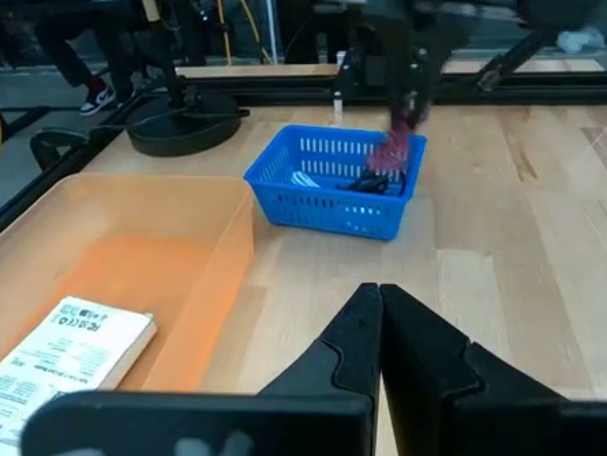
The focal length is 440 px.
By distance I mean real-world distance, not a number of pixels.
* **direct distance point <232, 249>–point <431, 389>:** 294 mm.
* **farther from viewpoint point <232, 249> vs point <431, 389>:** Point <232, 249>.
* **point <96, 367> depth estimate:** 309 mm.
